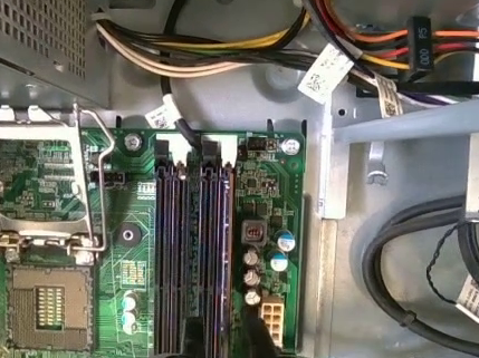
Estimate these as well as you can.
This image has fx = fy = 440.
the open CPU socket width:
39 mm
